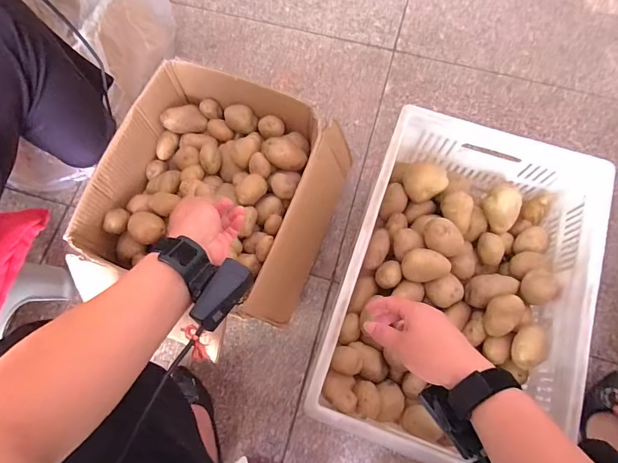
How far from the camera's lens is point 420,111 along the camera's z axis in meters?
0.604

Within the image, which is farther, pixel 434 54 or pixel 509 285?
pixel 434 54

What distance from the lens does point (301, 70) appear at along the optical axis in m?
0.951

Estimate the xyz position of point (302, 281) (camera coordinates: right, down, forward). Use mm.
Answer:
(-12, 93, 696)

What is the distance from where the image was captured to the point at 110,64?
749mm

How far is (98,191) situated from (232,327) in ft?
1.159

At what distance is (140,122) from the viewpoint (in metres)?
0.691

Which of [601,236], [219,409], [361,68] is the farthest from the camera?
[361,68]

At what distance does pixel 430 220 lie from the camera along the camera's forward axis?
0.595 meters

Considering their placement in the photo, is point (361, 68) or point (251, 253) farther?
point (361, 68)

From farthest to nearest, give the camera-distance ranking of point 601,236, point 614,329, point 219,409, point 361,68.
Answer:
1. point 361,68
2. point 614,329
3. point 219,409
4. point 601,236

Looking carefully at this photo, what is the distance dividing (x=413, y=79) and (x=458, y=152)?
398 mm

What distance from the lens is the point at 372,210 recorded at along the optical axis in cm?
54.1

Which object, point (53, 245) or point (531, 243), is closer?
point (531, 243)

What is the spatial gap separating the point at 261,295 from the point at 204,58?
2.229ft

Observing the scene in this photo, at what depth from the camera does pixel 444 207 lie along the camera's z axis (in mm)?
626

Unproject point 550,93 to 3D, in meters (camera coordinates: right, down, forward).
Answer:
(0.580, -0.330, 0.953)

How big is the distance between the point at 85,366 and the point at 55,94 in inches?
15.62

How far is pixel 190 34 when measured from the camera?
0.980 m

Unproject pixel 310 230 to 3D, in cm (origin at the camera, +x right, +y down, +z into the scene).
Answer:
(0.1, -0.1, 68.5)

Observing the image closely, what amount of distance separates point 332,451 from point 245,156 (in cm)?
57.3

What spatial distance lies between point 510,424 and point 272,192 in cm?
48.6

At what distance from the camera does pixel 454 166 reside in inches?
26.54
